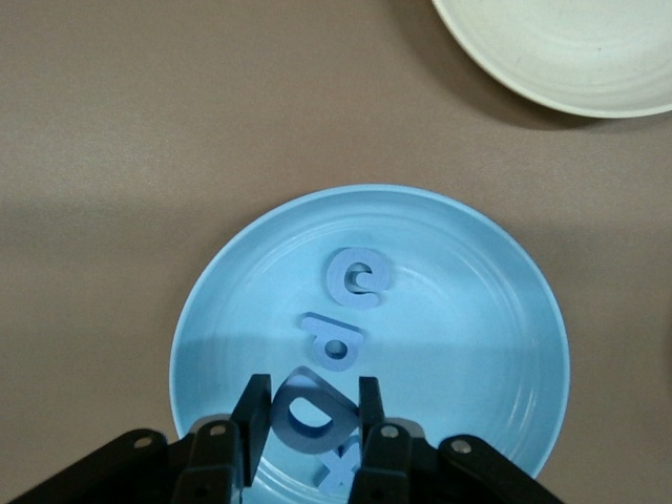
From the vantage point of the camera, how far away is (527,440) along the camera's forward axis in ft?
0.705

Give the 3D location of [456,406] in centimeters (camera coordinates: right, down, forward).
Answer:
(6.6, 8.4, 22.7)

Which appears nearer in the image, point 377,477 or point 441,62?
point 377,477

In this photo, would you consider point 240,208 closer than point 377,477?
No

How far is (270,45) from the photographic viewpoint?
0.671 feet

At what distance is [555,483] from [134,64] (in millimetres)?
330

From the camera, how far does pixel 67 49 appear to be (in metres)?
0.202

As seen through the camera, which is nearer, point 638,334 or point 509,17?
point 509,17

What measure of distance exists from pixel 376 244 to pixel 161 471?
14.0 cm

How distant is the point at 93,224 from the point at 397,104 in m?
0.171

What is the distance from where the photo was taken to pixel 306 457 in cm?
22.7

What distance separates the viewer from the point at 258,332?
0.217 m

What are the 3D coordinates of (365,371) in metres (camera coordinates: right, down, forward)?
(0.015, 0.063, 0.224)

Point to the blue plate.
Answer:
(452, 314)

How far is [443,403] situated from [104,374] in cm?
19.0

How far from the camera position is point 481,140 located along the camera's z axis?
21.3cm

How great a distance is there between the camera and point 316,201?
189mm

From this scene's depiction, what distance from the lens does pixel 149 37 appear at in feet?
0.664
